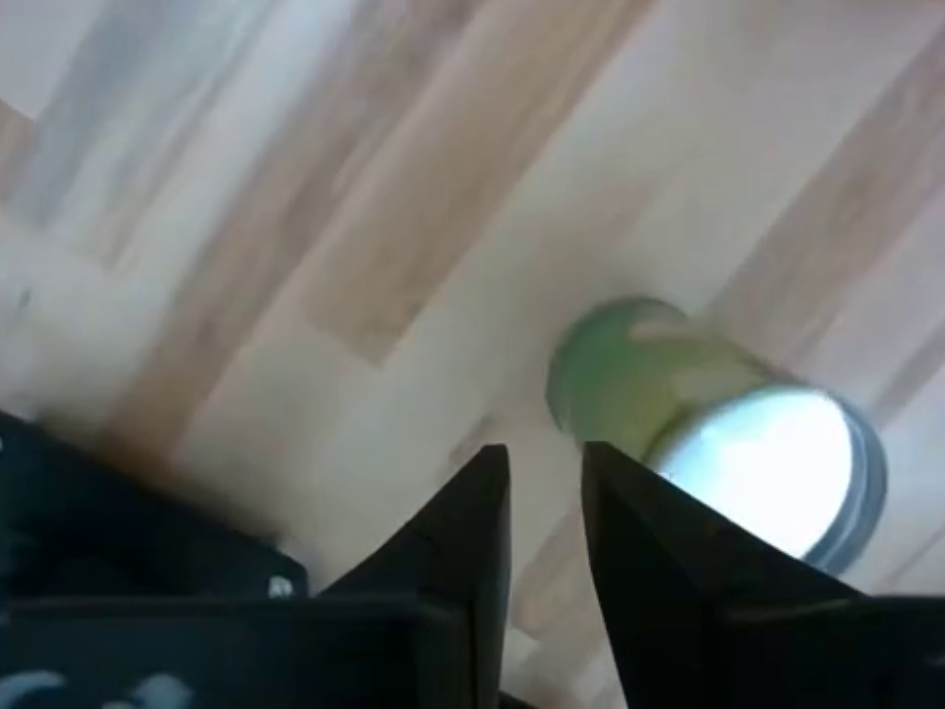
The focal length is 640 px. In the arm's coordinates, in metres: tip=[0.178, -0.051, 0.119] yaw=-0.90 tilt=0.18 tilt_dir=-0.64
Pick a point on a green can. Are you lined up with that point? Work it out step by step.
Green can: at (753, 440)
Spot straight below the gripper: (454, 307)
Offset right in the picture: about 0.063 m
Offset up in the picture: about -0.014 m
Picture right, in the arm's axes = (cos(yaw), sin(yaw)) = (cos(-0.90), sin(-0.90)) = (0.622, -0.783)
Picture up, in the arm's axes = (-sin(yaw), cos(yaw)) = (0.783, 0.622)
Move = offset right * picture right + offset up * picture up = 0.063 * (0.622, -0.783) + (-0.014) * (0.783, 0.622) = (0.028, -0.058) m
Target = tip + move = (0.178, -0.051) + (0.028, -0.058) = (0.206, -0.109) m
Distance to move = sqrt(0.028^2 + (-0.058)^2) = 0.064 m
Lined up (within 0.02 m)? 0.064 >= 0.02, so no
